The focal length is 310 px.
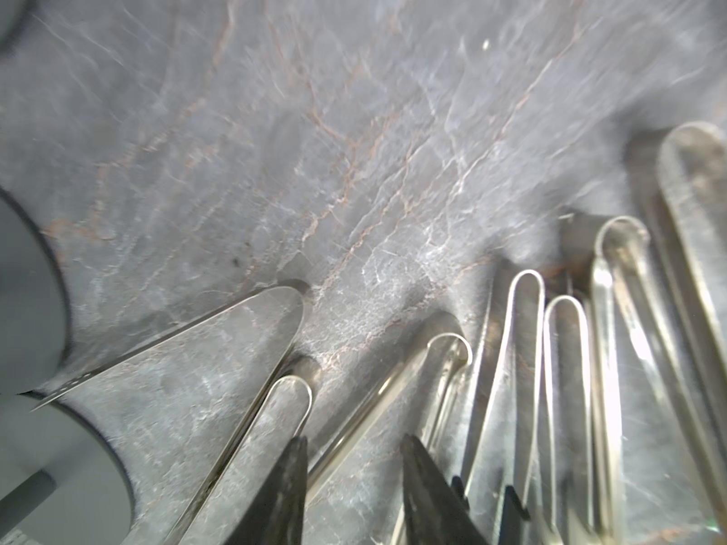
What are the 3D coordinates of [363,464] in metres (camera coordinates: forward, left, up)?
(0.177, 0.000, -0.105)

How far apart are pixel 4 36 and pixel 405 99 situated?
7.60 inches

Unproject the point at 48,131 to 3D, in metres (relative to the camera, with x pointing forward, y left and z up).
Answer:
(0.152, 0.163, 0.068)

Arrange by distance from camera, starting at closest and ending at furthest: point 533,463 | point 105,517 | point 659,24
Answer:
point 659,24 < point 533,463 < point 105,517

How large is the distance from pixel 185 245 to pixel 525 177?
165 mm

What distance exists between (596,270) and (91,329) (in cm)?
26.4

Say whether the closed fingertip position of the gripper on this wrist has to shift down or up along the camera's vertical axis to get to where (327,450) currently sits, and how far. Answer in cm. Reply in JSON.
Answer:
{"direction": "down", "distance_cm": 4.7}

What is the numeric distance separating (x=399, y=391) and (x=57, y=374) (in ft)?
0.724

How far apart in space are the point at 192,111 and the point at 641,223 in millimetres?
197

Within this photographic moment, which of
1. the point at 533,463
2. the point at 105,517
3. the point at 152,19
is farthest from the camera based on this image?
the point at 105,517

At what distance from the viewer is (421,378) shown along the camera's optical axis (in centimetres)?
15.8

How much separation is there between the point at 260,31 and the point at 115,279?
14.5cm

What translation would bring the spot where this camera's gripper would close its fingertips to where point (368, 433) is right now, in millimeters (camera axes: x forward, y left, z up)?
(77, -6, -33)

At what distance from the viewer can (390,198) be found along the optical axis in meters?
0.139

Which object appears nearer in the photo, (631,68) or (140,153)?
(631,68)

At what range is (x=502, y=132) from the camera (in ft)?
0.415

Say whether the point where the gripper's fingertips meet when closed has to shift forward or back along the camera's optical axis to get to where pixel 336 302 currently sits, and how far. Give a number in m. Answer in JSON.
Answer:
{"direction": "forward", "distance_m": 0.060}

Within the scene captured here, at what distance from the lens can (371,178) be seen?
0.451ft

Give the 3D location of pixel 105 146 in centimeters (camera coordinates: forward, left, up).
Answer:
(15.0, 13.0, 6.0)

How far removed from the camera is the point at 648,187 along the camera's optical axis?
0.395 ft

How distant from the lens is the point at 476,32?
0.119 meters

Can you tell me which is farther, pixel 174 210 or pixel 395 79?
pixel 174 210

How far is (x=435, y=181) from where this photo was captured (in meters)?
0.134

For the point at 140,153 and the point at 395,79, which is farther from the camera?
the point at 140,153

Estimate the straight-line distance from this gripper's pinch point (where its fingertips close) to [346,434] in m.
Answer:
0.087

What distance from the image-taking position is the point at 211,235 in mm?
154

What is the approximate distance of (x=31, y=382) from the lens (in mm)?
193
